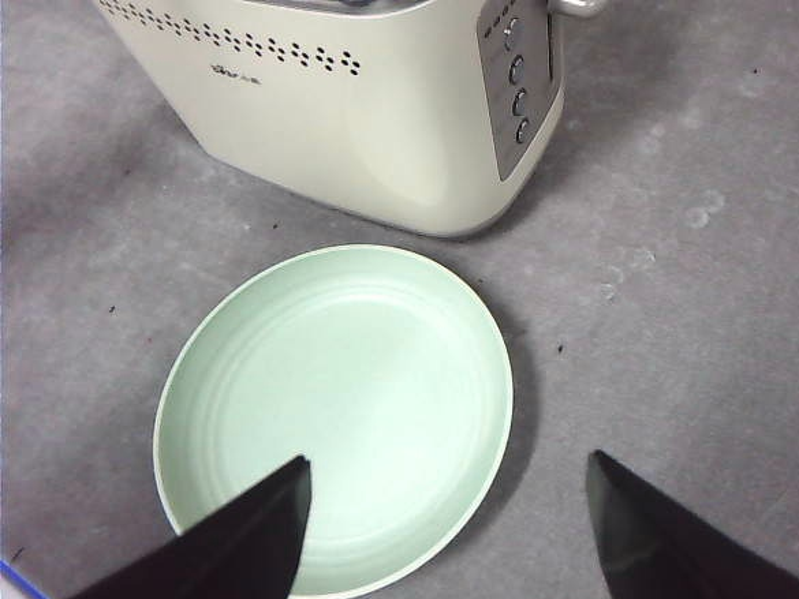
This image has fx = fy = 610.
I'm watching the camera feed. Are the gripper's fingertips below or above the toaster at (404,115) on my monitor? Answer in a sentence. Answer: The gripper's fingertips appear below the toaster at (404,115) in the photo.
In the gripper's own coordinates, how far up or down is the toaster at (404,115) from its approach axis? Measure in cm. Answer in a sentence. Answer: Shift 6cm up.
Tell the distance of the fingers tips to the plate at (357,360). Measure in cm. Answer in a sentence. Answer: I'd put it at 25cm.
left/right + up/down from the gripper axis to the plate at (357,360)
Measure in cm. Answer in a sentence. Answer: It's 5cm left and 8cm down in the gripper's frame.
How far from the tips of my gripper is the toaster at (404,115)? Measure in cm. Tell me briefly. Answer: 22cm.
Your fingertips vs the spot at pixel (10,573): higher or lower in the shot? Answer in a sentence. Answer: The fingertips are higher in the shot.
